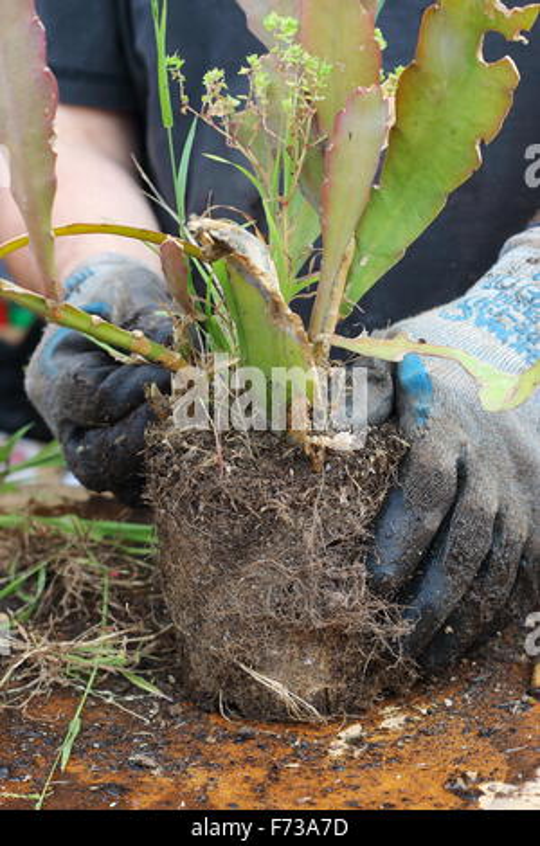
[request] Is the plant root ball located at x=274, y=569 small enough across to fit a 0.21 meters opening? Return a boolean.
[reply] true
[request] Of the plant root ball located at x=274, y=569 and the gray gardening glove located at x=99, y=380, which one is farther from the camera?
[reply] the gray gardening glove
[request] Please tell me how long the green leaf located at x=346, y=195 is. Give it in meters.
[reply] approximately 0.097 meters
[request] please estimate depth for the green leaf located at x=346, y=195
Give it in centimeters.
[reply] approximately 58.9 centimeters
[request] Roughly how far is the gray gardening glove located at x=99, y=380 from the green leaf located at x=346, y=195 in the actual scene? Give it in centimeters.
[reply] approximately 18.5 centimeters
